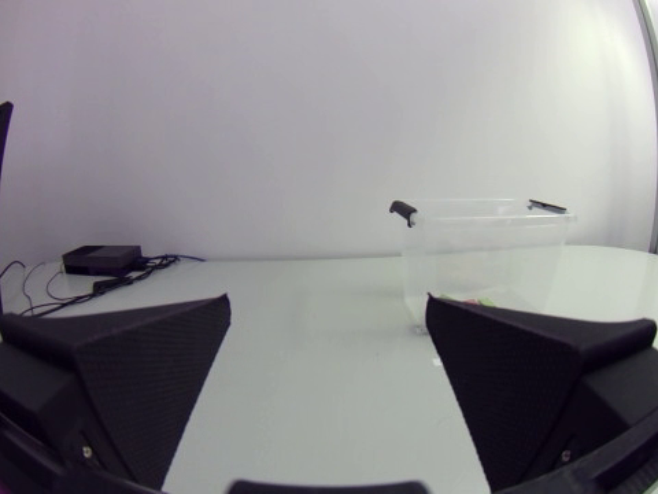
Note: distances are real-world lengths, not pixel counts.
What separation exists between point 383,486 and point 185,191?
0.788 metres

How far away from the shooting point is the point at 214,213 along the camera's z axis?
2.567 ft

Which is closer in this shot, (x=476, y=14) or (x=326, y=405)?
(x=326, y=405)

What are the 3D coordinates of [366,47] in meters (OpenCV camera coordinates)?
(0.097, -0.500, 0.663)

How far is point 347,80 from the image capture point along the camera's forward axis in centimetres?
69.1

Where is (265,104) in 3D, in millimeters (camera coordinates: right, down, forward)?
(-159, -351, 704)

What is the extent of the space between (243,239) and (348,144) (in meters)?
0.368

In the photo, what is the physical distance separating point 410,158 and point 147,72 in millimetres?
769

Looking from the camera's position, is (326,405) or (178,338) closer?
(178,338)

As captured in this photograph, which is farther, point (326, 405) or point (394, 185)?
point (394, 185)

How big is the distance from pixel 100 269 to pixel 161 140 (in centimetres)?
38.6

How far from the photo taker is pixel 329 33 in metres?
0.650

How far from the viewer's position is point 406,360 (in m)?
0.379

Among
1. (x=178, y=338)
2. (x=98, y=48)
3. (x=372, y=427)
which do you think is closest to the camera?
(x=178, y=338)

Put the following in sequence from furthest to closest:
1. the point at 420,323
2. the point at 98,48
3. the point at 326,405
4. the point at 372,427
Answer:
the point at 98,48 > the point at 420,323 > the point at 326,405 > the point at 372,427

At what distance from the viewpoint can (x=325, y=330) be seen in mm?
467

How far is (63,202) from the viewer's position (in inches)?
29.77

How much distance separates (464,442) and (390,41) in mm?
827

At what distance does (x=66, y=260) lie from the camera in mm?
649

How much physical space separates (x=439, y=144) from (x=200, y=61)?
2.199 feet

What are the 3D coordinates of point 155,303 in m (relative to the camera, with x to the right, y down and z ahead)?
(-0.342, 0.118, 0.541)

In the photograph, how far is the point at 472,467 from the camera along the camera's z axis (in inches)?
8.01

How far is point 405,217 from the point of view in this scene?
16.68 inches
